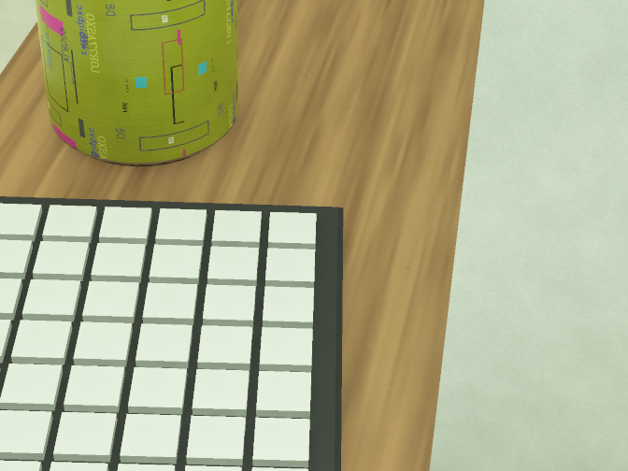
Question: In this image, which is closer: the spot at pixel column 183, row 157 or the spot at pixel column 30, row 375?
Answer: The spot at pixel column 30, row 375 is closer.

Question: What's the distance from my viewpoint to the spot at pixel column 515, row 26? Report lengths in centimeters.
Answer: Roughly 30.2cm from the viewpoint.

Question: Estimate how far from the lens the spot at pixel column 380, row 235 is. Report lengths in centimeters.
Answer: It's 50.6cm away.

